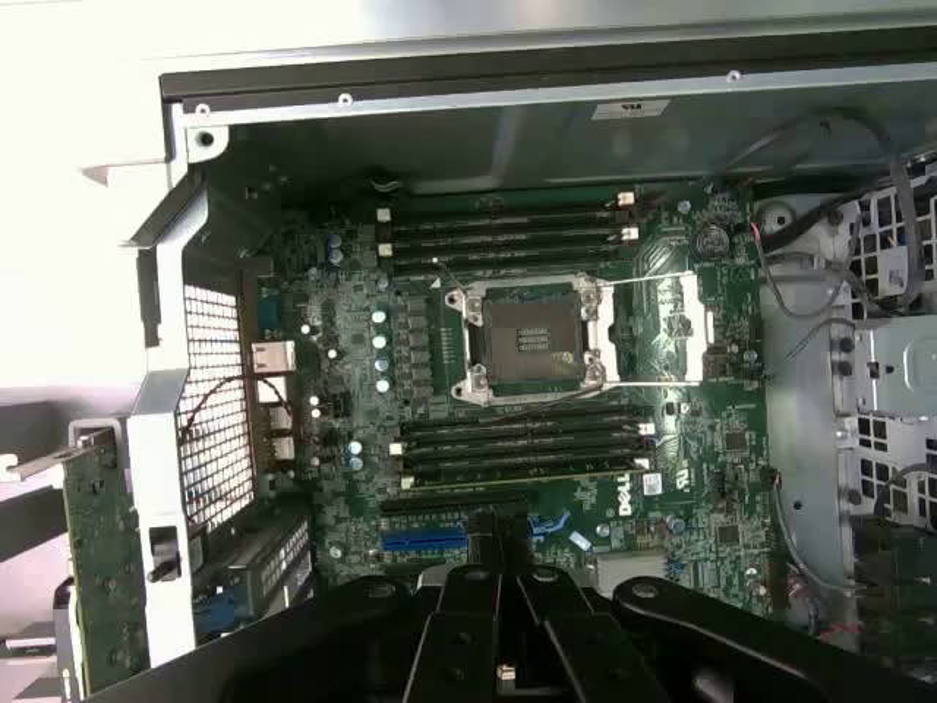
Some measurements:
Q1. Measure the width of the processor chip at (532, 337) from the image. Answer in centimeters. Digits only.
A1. 5.8

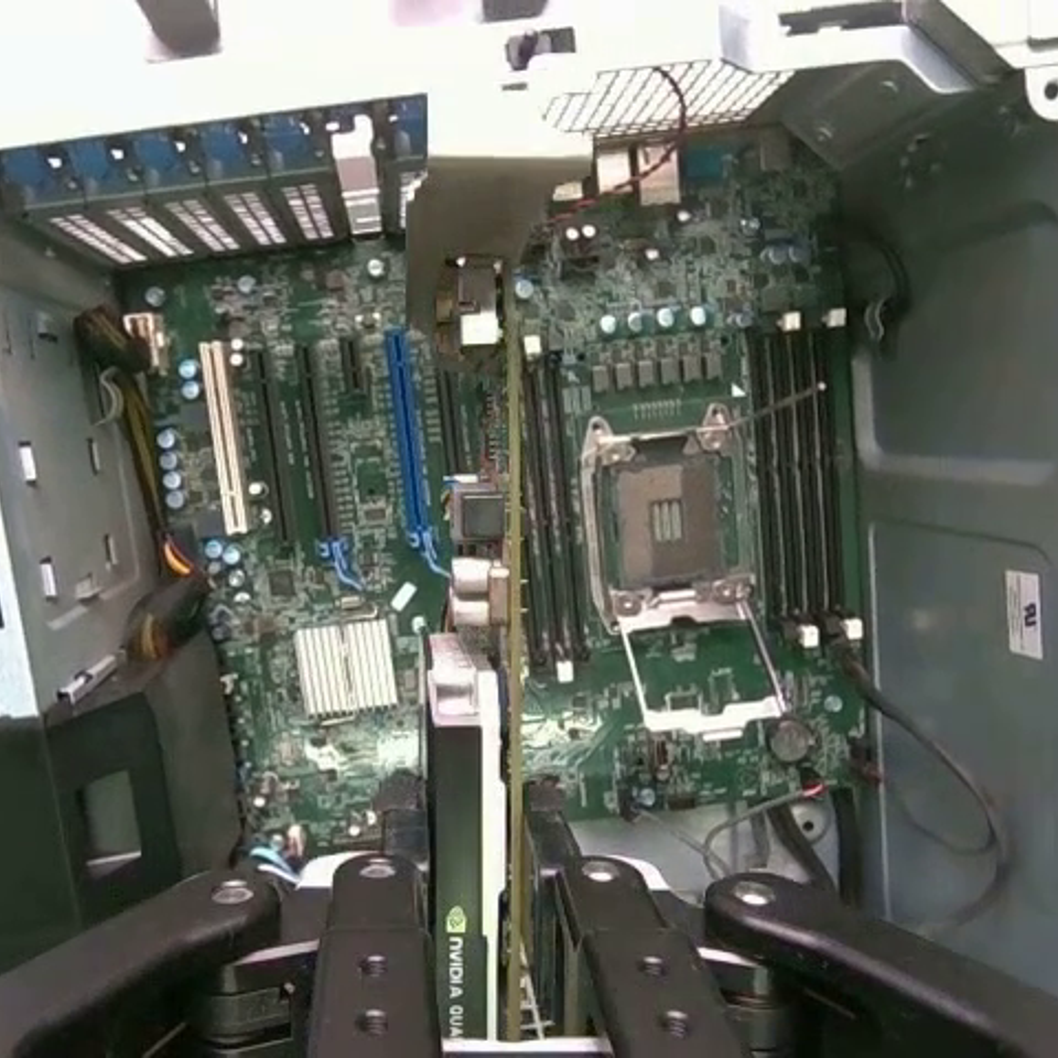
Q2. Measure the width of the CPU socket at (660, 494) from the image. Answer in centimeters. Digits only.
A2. 7.0

